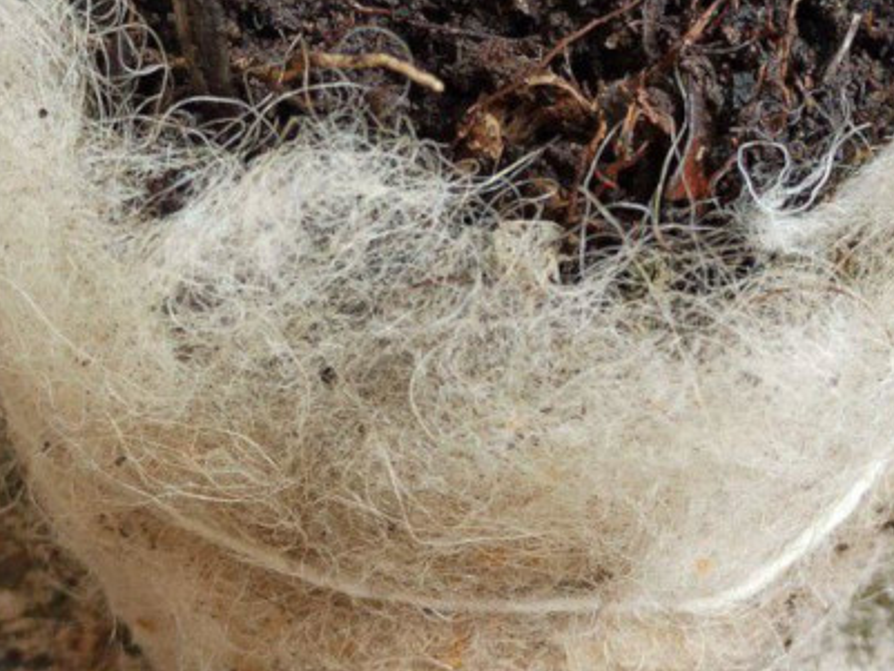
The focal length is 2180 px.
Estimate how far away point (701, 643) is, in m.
0.221
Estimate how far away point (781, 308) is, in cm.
19.1
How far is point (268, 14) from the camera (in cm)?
19.6
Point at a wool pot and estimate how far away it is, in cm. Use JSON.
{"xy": [435, 348], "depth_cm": 18.6}
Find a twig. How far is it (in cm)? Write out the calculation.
Pixel: (360, 65)
Endpoints: (286, 67), (442, 83)
Size in pixels = sqrt((442 - 286)^2 + (83 - 67)^2) = 157 px
True size ≈ 1.4 cm
Distance = focal length * true size / size in pixels = 2180 * 1.4 / 157 = 19.4 cm
